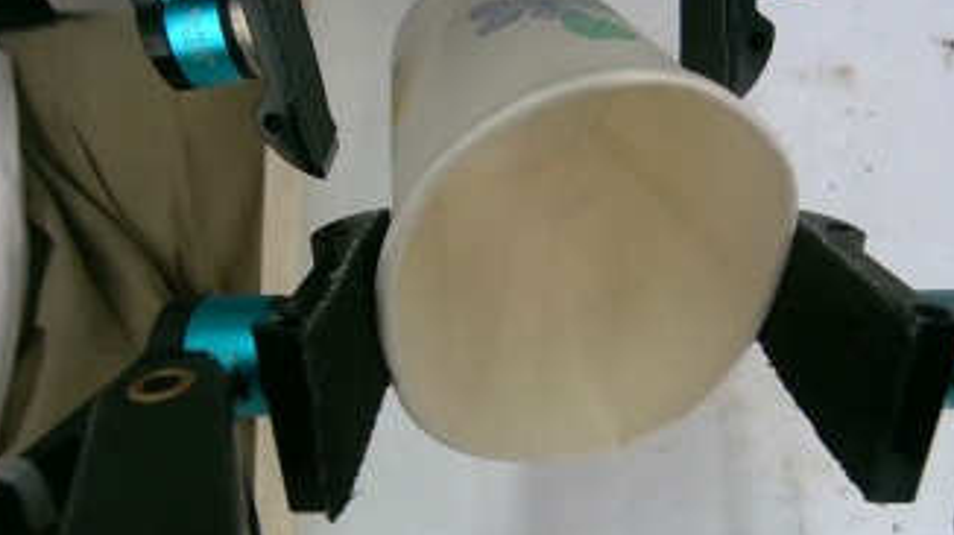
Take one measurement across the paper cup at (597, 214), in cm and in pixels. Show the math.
Real size ≈ 5.5 cm
Endpoints: (392, 201), (792, 228)
Size in pixels = √((792 - 392)² + (228 - 201)²) = 401 px
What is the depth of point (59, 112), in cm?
32.2
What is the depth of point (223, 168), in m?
0.336
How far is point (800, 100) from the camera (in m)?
0.250
